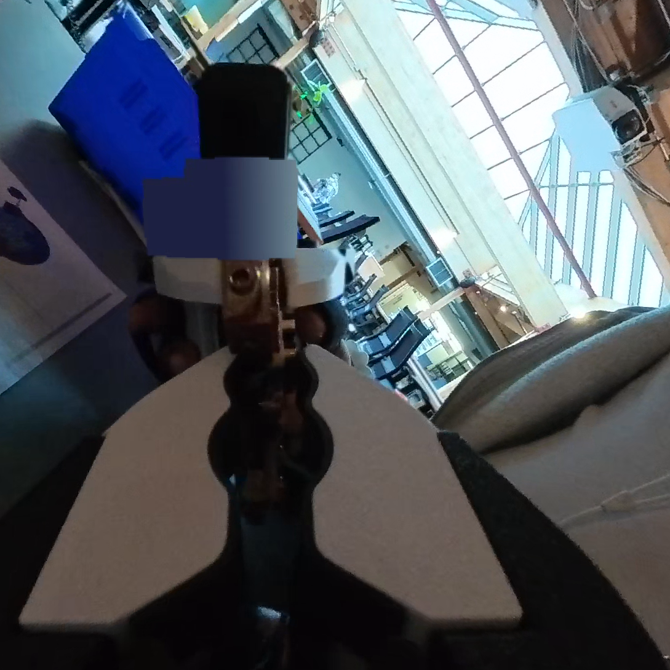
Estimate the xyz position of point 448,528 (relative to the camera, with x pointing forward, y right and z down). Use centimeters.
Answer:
(7.6, 1.7, 3.0)

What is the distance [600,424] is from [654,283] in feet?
17.545

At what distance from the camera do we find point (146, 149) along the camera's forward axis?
0.407 m

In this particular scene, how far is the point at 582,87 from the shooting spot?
3846 mm

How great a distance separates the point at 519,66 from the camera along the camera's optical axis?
518.2 cm

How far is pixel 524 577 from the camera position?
69 mm

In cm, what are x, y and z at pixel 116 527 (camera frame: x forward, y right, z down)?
(7.0, -3.4, 3.0)

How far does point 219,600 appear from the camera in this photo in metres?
0.066

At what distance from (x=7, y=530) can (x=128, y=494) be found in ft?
0.060

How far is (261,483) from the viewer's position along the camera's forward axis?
12.5 cm

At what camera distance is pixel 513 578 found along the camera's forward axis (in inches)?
2.71

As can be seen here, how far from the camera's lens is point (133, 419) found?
0.094m

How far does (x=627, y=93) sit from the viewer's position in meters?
3.623

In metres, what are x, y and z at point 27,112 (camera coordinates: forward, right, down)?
(0.373, -0.240, -0.168)
